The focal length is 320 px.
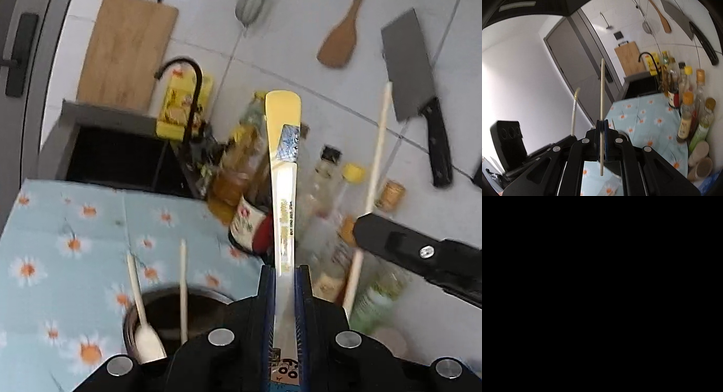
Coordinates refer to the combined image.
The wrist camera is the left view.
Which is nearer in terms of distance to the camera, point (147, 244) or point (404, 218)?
point (404, 218)

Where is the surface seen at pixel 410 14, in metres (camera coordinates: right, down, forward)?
(0.259, -0.291, 0.406)

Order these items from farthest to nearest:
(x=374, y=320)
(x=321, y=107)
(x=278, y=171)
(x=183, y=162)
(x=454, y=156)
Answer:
(x=183, y=162) → (x=321, y=107) → (x=374, y=320) → (x=454, y=156) → (x=278, y=171)

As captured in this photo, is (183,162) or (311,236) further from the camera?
(183,162)

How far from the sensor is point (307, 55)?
2.215 feet

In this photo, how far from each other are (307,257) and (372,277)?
0.128m

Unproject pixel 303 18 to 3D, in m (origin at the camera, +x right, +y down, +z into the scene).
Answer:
(0.141, -0.436, 0.705)

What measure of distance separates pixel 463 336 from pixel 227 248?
1.418ft

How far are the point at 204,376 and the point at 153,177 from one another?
108.3 centimetres

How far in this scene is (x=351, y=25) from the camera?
0.544 m

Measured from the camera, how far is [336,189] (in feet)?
1.568

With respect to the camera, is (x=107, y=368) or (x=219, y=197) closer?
(x=107, y=368)

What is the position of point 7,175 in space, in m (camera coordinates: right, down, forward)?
(-0.890, -0.073, 0.992)

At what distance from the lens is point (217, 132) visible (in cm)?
107.7

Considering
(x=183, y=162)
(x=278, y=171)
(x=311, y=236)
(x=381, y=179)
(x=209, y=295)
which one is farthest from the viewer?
(x=183, y=162)

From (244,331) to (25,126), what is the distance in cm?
117.7

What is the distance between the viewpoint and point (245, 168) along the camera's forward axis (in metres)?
0.653

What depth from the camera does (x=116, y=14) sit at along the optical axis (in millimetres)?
852

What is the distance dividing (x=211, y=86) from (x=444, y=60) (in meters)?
0.860

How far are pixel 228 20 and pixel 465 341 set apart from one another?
1099mm

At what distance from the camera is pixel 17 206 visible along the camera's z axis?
19.02 inches

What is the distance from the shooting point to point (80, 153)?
860mm

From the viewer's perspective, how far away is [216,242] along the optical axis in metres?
0.616
